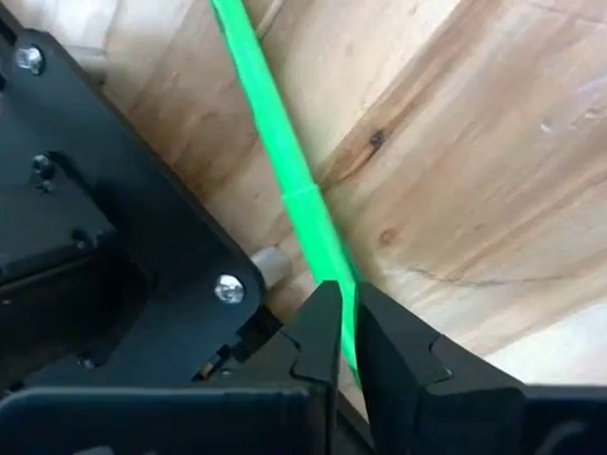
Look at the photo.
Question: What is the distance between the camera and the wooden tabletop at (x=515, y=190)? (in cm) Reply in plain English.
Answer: The wooden tabletop at (x=515, y=190) has a depth from the camera of 10.4 centimetres.

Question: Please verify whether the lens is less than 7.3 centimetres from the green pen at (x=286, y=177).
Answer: No

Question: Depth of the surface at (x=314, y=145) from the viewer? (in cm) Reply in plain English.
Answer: Looking through the camera, the surface at (x=314, y=145) is about 12.8 centimetres away.

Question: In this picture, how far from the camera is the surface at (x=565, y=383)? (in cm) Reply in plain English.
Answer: Along the camera's viewing axis, the surface at (x=565, y=383) is 11.0 centimetres out.

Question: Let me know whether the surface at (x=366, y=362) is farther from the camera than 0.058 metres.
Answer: Yes

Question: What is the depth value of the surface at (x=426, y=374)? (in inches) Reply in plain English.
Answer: The distance between the lens and the surface at (x=426, y=374) is 2.4 inches.

